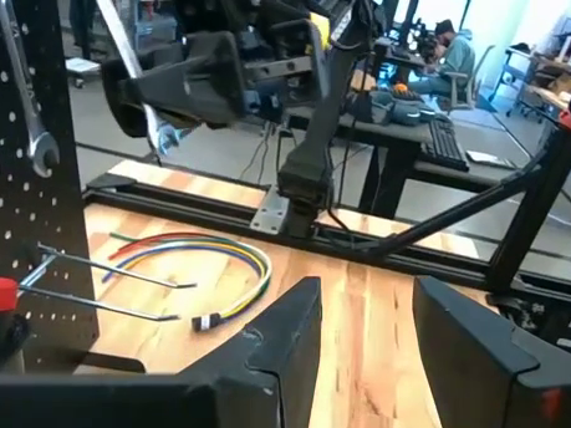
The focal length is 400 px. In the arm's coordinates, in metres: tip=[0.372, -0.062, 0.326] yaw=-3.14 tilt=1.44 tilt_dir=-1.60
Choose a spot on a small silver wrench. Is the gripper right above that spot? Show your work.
Small silver wrench: pixel (163, 134)
Going straight down, the gripper lands: below the picture
Error right in the picture: about -0.121 m
Error up in the picture: about 0.178 m
Picture right, in the arm's axes = (cos(yaw), sin(yaw)) = (cos(-3.14), sin(-3.14)) = (-1.000, -0.002)
Picture up, in the arm's axes = (-sin(yaw), cos(yaw)) = (0.002, -1.000)
Move = error right * picture right + error up * picture up = -0.121 * (-1.000, -0.002) + 0.178 * (0.002, -1.000) = (0.121, -0.178) m
Target = tip + move = (0.372, -0.062) + (0.121, -0.178) = (0.493, -0.240) m
Length of the move = sqrt(0.121^2 + (-0.178)^2) = 0.215 m
Lined up (within 0.02 m)? 0.215 >= 0.02, so no
